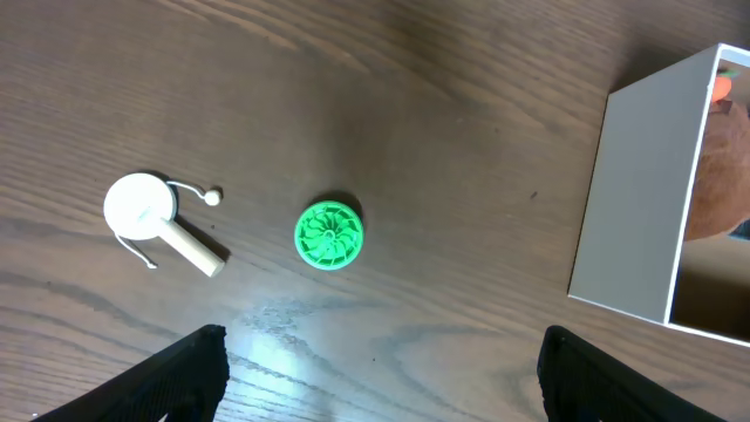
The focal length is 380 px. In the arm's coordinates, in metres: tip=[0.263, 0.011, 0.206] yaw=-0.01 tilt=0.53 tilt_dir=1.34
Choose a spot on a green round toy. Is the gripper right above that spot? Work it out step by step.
Green round toy: at (328, 235)
Spot straight below the gripper: (341, 268)
Error right in the picture: about -0.010 m
Error up in the picture: about 0.027 m
Picture right, in the arm's axes = (cos(yaw), sin(yaw)) = (cos(-0.01), sin(-0.01)) = (1.000, -0.010)
Picture up, in the arm's axes = (-sin(yaw), cos(yaw)) = (0.010, 1.000)
Move = error right * picture right + error up * picture up = -0.010 * (1.000, -0.010) + 0.027 * (0.010, 1.000) = (-0.010, 0.027) m
Goal = tip + move = (0.263, 0.011) + (-0.010, 0.027) = (0.253, 0.038) m
Distance to move = sqrt((-0.010)^2 + 0.027^2) = 0.029 m
Lined up (within 0.02 m)? 0.029 >= 0.02, so no
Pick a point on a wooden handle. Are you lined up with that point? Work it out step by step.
Wooden handle: at (192, 249)
Spot straight below the gripper: (341, 268)
Error right in the picture: about -0.112 m
Error up in the picture: about 0.015 m
Picture right, in the arm's axes = (cos(yaw), sin(yaw)) = (cos(-0.01), sin(-0.01)) = (1.000, -0.010)
Picture up, in the arm's axes = (-sin(yaw), cos(yaw)) = (0.010, 1.000)
Move = error right * picture right + error up * picture up = -0.112 * (1.000, -0.010) + 0.015 * (0.010, 1.000) = (-0.112, 0.016) m
Goal = tip + move = (0.263, 0.011) + (-0.112, 0.016) = (0.151, 0.027) m
Distance to move = sqrt((-0.112)^2 + 0.016^2) = 0.113 m
Lined up (within 0.02 m)? 0.113 >= 0.02, so no
